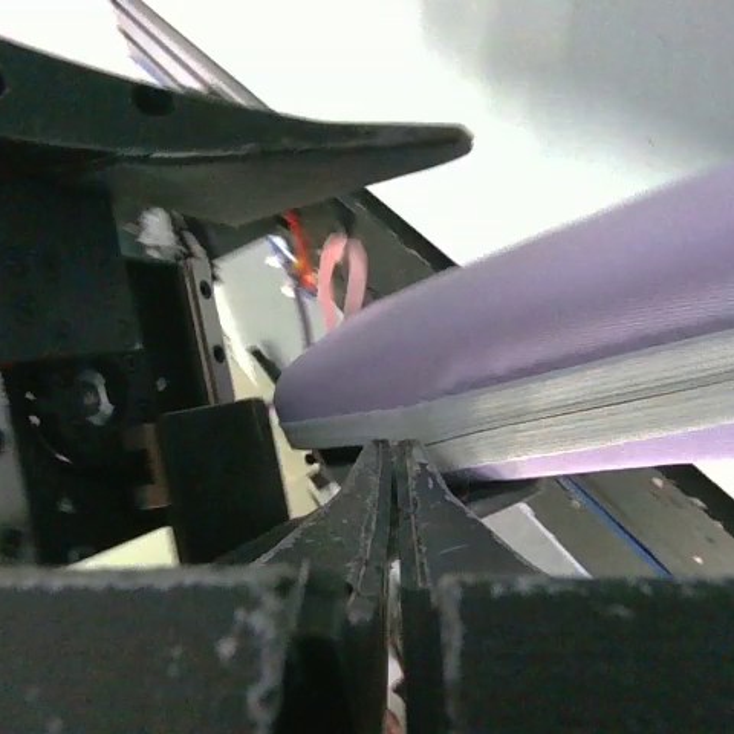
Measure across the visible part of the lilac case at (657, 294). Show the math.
Physical size: about 5.3 cm
Edge pixels: (627, 203), (711, 457)
Apparent size = sqrt((711 - 627)^2 + (457 - 203)^2) = 268 px
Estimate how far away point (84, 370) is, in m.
0.160
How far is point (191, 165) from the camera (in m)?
0.148
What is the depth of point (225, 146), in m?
0.150
